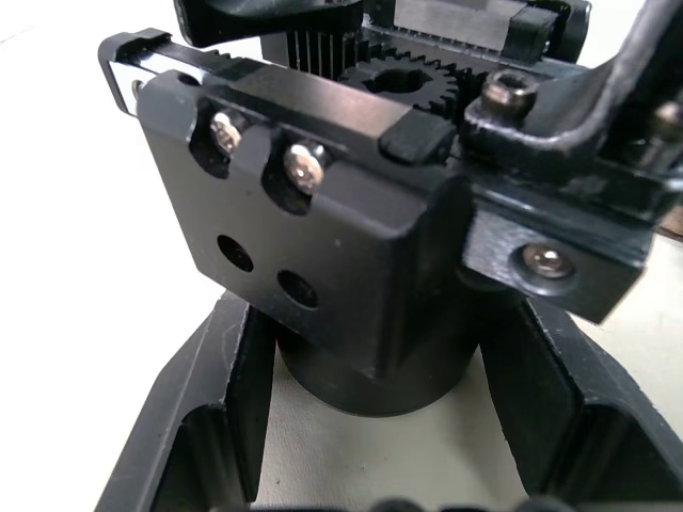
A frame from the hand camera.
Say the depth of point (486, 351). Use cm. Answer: 8.0cm.
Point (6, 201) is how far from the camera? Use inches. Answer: 5.3in.
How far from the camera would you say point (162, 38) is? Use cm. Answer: 6.4cm.
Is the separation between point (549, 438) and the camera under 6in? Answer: Yes.
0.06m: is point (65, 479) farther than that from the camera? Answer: Yes.
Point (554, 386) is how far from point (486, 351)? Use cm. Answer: 2.0cm.
